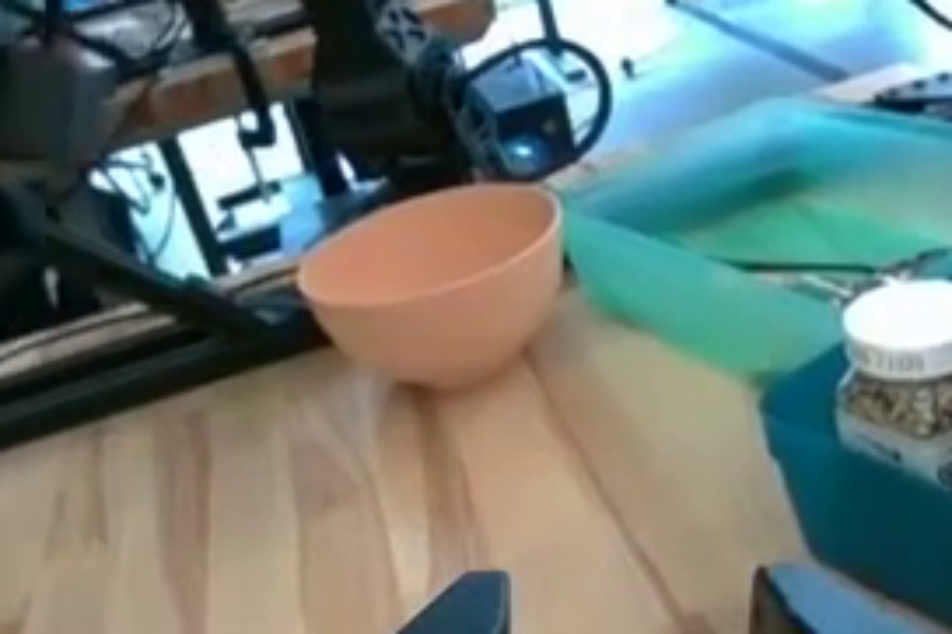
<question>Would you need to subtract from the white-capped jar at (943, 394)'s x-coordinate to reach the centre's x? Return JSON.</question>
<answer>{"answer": "yes"}</answer>
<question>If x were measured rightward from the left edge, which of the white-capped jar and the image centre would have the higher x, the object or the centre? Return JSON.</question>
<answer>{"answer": "the object"}</answer>
